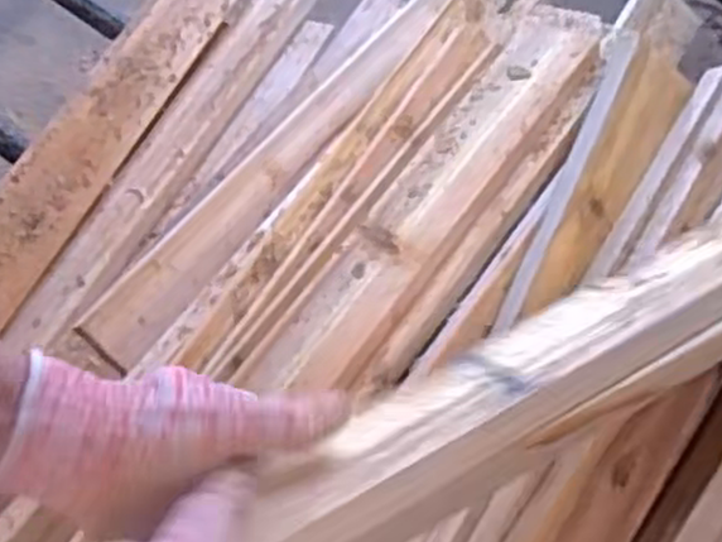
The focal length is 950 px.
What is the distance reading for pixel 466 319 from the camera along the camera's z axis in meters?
0.620

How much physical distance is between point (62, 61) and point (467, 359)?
956 mm

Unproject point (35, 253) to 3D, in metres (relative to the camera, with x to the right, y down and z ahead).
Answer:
(-0.287, -0.016, 0.824)

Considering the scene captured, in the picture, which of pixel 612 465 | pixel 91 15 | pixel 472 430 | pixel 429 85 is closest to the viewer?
pixel 472 430

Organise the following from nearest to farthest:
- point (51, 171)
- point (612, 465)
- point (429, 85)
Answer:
point (612, 465) < point (429, 85) < point (51, 171)

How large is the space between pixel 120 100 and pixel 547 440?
22.99 inches

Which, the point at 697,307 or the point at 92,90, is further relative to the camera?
the point at 92,90

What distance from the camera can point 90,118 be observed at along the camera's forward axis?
869mm

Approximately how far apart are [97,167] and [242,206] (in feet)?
0.672

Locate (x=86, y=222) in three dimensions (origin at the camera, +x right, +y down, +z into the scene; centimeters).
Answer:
(-25.2, -4.4, 85.6)

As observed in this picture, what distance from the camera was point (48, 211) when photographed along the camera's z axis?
0.834 m

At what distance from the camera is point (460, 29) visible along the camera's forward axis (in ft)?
2.474

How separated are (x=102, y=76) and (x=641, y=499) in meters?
0.613

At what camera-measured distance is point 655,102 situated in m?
0.648

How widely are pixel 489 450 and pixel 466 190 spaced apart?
0.246 meters

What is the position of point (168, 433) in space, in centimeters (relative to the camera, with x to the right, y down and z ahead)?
(-8.2, 6.8, 40.0)

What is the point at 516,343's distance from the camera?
508mm

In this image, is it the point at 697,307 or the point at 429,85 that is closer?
the point at 697,307

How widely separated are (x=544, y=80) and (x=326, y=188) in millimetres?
179

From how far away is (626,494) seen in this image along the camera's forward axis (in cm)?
56.1

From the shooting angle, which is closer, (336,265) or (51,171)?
(336,265)

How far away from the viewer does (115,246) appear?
0.842 metres

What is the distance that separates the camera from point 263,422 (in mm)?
425
